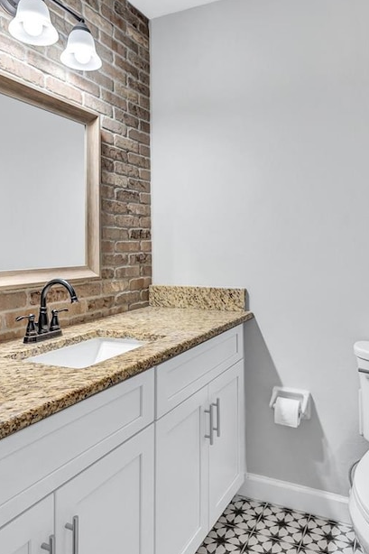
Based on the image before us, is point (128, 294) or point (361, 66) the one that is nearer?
point (361, 66)

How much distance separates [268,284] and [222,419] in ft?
2.15

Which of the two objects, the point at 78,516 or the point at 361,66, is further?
the point at 361,66

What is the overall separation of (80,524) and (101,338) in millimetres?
761

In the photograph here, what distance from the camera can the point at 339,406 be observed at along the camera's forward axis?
203cm

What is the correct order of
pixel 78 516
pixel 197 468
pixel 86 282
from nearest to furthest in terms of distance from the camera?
pixel 78 516, pixel 197 468, pixel 86 282

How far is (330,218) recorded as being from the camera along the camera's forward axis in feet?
6.50

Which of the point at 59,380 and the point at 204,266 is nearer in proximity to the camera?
the point at 59,380

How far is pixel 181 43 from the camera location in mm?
2319

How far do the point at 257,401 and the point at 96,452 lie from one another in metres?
1.21

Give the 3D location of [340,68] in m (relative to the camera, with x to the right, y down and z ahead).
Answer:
(0.71, -0.95, 1.91)

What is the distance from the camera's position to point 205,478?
1.80 m

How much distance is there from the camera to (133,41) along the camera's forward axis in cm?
228

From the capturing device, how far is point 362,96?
188 centimetres

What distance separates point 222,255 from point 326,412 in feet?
2.92

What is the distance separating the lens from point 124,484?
1.30 metres

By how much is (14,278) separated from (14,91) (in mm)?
698

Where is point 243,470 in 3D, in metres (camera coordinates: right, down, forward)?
(0.29, 0.94, 2.23)

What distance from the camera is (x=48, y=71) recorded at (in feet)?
5.79

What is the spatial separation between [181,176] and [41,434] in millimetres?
1640

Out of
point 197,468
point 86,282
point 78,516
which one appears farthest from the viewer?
point 86,282

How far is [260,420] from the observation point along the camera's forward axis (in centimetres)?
224

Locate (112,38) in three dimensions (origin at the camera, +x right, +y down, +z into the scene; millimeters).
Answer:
(-356, -1181, 2132)
